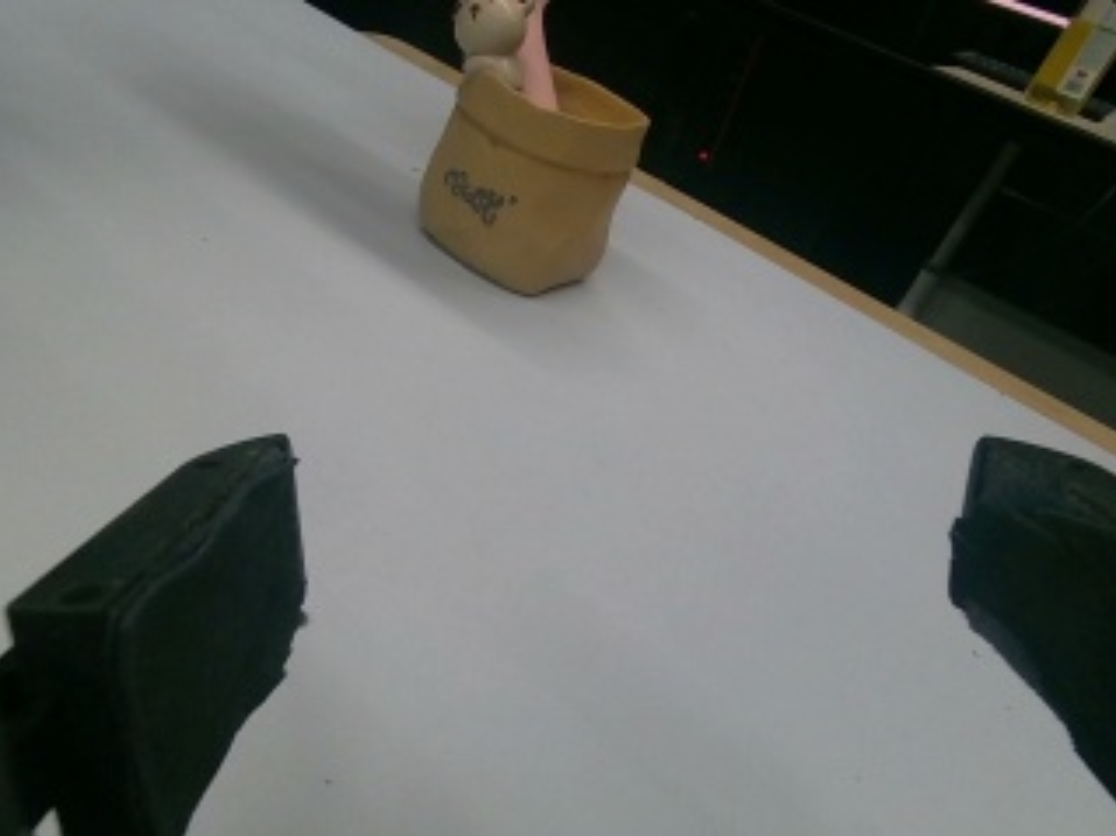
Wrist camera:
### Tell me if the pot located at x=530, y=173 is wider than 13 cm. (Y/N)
N.

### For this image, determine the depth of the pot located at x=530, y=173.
29.4 cm.

